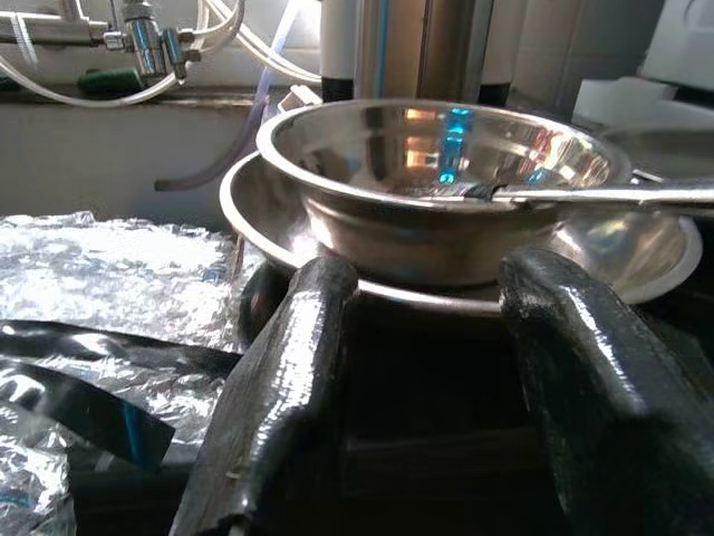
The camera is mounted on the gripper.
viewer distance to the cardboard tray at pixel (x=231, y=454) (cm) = No cardboard tray visible
the point at (x=98, y=491) to the point at (x=398, y=468) dist (cm) = 7.1
depth to the point at (x=663, y=261) (cm) = 14.9
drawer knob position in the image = No drawer knob in view
